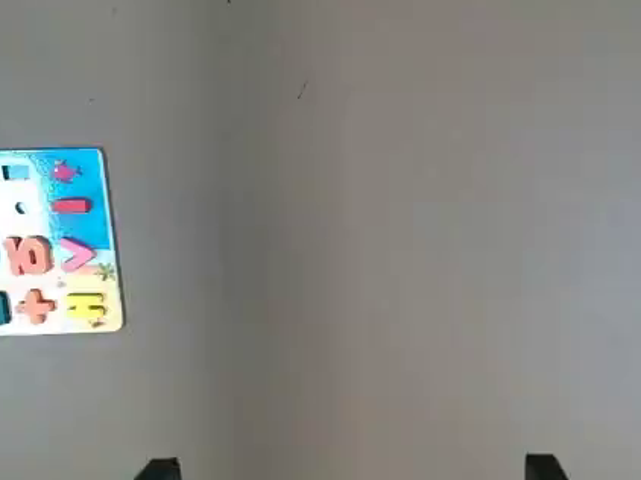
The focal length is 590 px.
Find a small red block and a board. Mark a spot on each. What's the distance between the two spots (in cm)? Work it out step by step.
Small red block: at (70, 204), depth ≈ 55.0 cm
Board: at (9, 236), depth ≈ 55.4 cm
Difference in the image plane ≈ 6.8 cm
Depth difference = 55.4 - 55.0 = 0.4 cm
Straight-line distance = sqrt(difference in the image plane^2 + depth difference^2) = sqrt(6.8^2 + 0.4^2) = 6.8 cm
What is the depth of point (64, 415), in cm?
59.6
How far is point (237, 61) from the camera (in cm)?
53.1
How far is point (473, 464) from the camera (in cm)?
61.3
